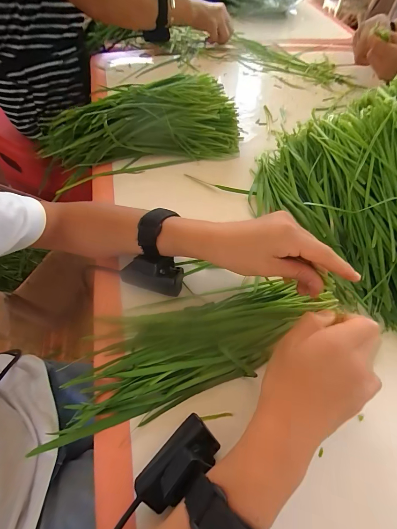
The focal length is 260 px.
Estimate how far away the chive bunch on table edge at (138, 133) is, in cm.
44.9
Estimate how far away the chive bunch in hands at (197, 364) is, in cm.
28.1
